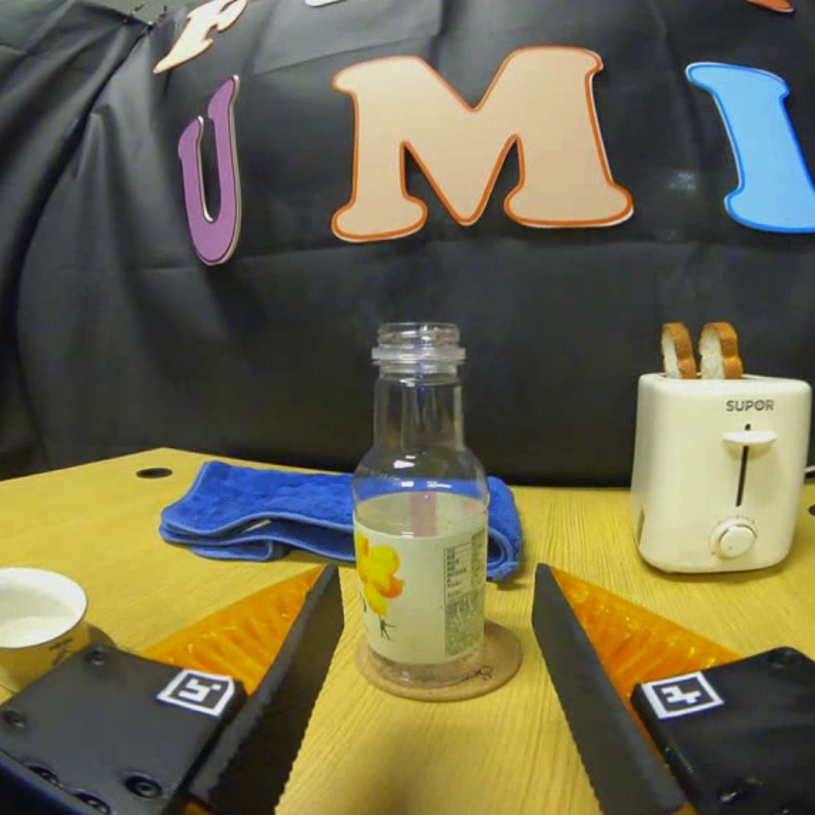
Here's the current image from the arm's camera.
With x increasing to the right across the image, is the x-coordinate of the toaster located at (724, 426) greater than that of the bottle located at (420, 478)?
Answer:
yes
If you guide a person facing the camera toward the toaster located at (724, 426) by clock directions, with 12 straight ahead, is it closer to 3 o'clock or 9 o'clock?
Answer:
9 o'clock
